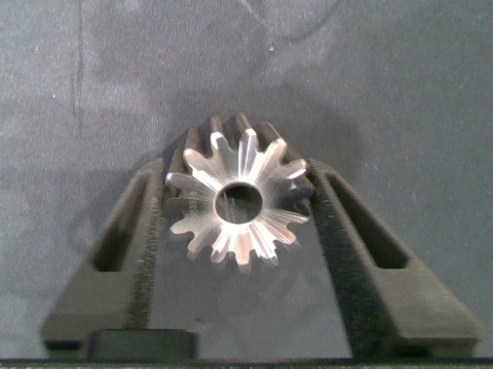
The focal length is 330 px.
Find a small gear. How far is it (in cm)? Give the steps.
Position in the image: (236, 186)
Opposite edges: (186, 165), (295, 236)
Span in pixels = sqrt((295 - 186)**2 + (236 - 165)**2) = 130 px
True span ~ 4.3 cm
Depth = focal length * true span / span in pixels = 330 * 4.3 / 130 = 10.9 cm
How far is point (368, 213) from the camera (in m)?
0.09
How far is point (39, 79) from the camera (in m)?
0.12
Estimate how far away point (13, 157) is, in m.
0.14
